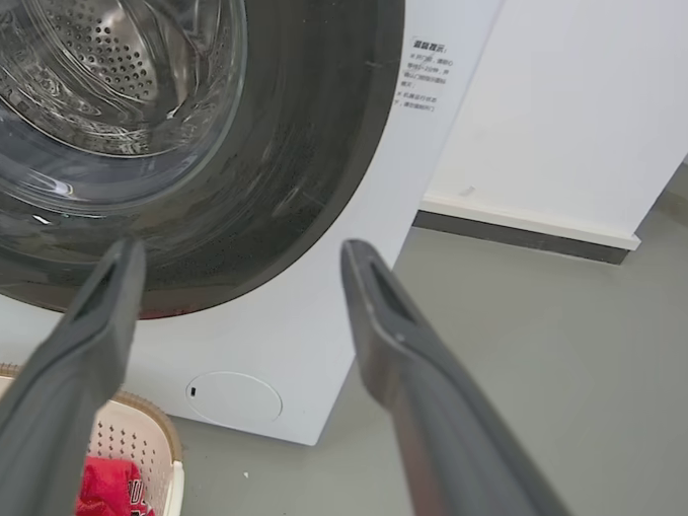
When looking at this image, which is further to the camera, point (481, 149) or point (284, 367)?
point (481, 149)

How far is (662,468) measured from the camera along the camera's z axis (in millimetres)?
797

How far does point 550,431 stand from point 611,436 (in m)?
0.09

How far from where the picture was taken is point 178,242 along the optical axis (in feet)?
1.35

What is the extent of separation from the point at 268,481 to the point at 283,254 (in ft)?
1.20

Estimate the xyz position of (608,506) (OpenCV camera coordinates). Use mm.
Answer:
(328, 314, 728)

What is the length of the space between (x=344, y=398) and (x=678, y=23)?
0.82 m

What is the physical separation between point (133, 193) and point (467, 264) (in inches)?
31.43

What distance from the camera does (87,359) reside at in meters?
0.08

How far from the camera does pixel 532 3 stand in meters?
0.89

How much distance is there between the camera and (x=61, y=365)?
0.08 m

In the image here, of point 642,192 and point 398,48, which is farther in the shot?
point 642,192

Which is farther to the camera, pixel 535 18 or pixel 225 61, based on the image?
pixel 535 18

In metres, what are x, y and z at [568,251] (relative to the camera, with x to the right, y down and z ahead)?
(0.471, -0.016, 1.202)

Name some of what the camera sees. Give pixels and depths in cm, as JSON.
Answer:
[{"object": "white panel", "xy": [600, 68], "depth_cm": 95.9}]

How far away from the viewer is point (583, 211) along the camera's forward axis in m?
1.15

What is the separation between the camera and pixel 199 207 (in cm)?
40.1

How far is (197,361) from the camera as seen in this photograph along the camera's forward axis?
0.56 m
